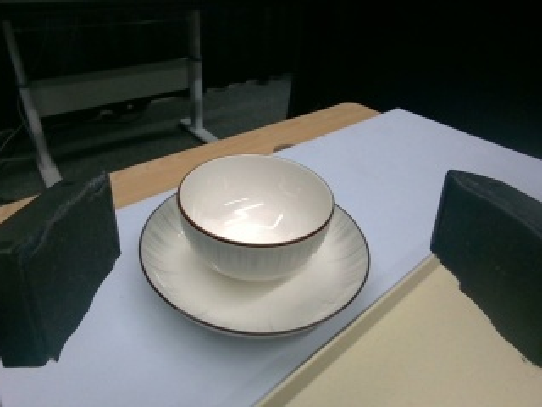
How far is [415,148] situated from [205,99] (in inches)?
79.91

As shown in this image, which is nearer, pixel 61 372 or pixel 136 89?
pixel 61 372

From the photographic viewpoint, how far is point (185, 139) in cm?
195.0

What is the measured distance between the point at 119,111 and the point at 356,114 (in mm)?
1854

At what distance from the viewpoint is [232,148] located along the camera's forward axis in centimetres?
52.3

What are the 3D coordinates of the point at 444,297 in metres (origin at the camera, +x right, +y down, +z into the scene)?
(0.139, 0.075, 0.301)

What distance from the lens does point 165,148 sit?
6.074 feet

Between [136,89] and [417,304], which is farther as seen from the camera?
[136,89]

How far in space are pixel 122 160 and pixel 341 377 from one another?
1700 millimetres

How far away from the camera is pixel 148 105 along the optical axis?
2268 millimetres

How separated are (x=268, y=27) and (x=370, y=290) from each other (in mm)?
2430

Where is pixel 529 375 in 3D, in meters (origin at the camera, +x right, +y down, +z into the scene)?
(0.172, 0.115, 0.252)

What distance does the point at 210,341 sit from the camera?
25.1 cm

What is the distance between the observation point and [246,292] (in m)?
0.283

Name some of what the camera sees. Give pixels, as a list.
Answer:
- bowl (256, 211)

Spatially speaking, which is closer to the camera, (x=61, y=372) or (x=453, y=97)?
(x=61, y=372)

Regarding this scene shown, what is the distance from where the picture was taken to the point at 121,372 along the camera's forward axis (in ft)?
0.746

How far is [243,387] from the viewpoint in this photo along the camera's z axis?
8.97 inches
